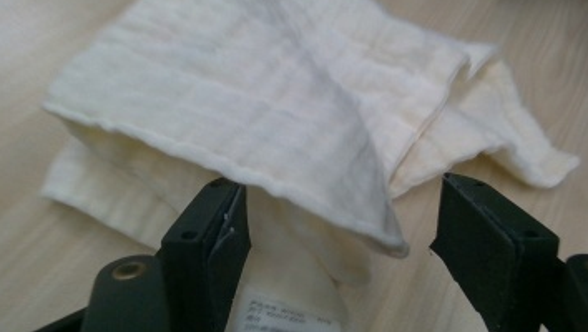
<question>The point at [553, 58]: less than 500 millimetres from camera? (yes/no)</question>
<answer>Yes</answer>
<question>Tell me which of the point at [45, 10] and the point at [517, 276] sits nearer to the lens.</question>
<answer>The point at [517, 276]</answer>
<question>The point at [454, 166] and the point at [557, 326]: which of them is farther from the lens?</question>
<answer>The point at [454, 166]</answer>
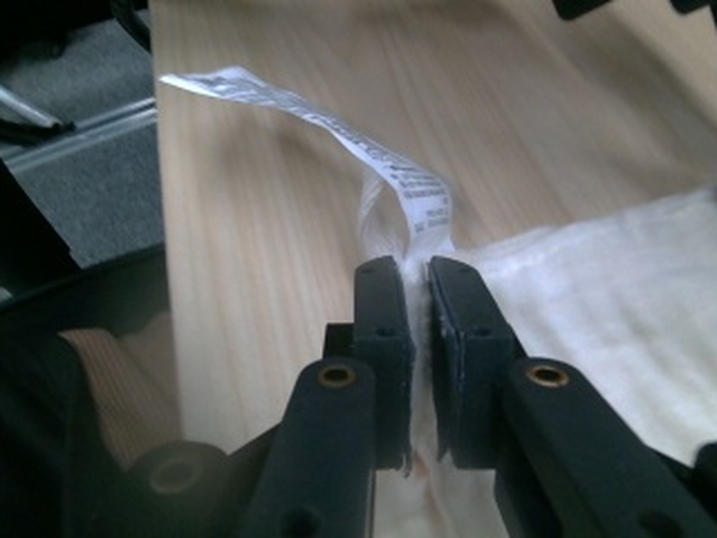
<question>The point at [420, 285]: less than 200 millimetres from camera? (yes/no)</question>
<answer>Yes</answer>
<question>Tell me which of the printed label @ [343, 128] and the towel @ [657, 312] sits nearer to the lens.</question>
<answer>The towel</answer>
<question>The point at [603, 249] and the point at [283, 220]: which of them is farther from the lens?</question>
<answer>The point at [283, 220]</answer>
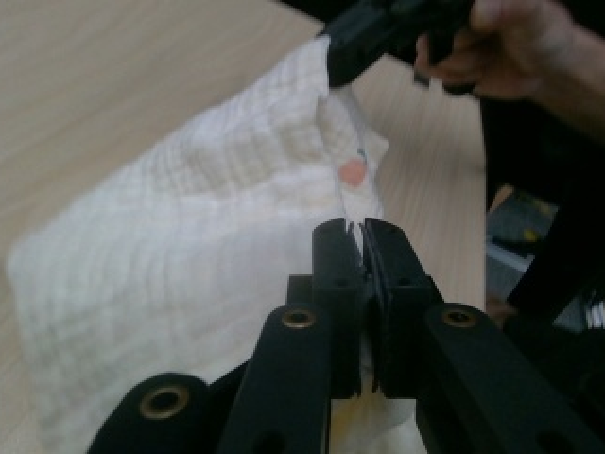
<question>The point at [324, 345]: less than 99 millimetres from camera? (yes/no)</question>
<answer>Yes</answer>
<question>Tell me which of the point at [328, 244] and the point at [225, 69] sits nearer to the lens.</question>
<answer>The point at [328, 244]</answer>
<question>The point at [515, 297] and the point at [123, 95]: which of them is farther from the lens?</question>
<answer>The point at [515, 297]</answer>
